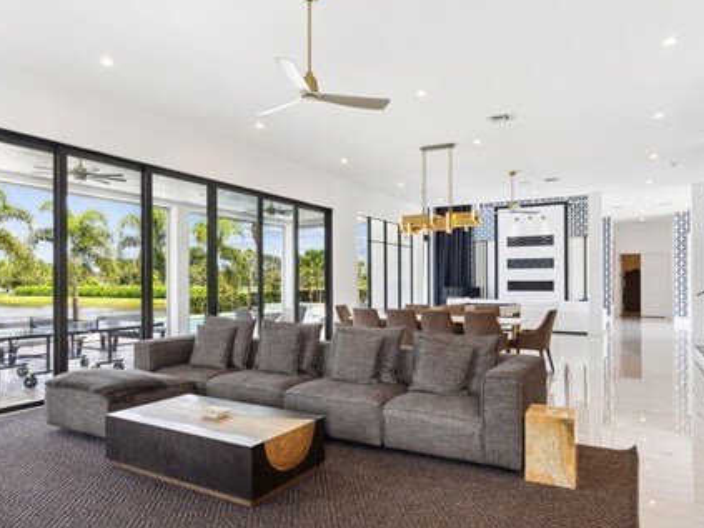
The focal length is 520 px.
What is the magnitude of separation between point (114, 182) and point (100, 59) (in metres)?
1.66

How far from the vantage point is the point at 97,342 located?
19.5 ft

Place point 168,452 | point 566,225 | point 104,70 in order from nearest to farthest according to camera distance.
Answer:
point 168,452 < point 104,70 < point 566,225

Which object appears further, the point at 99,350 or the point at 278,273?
the point at 278,273

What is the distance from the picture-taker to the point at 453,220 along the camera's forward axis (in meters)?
8.68

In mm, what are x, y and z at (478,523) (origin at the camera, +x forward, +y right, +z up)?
(2698, 660, -1361)

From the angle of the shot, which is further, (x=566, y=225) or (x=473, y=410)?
(x=566, y=225)

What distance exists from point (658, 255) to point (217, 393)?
18198 mm

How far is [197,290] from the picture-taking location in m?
7.27

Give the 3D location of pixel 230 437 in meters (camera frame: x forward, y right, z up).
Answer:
(3.03, -0.72, -1.02)

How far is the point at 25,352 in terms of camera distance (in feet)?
17.9

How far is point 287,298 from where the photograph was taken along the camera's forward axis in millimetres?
9175

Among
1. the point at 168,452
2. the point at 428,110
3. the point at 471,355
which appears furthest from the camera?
the point at 428,110

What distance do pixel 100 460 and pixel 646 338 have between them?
11529mm

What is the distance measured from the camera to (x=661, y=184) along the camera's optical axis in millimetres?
11588

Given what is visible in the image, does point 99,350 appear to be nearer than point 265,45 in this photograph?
No

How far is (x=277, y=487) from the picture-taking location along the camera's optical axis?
302 cm

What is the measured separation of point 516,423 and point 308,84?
9.00 ft

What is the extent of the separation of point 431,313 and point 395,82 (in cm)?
266

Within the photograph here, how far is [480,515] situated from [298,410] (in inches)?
70.6

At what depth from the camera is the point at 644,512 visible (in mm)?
2924

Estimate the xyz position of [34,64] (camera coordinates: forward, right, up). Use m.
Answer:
(5.00, -3.03, 1.90)

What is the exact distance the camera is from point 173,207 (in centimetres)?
714
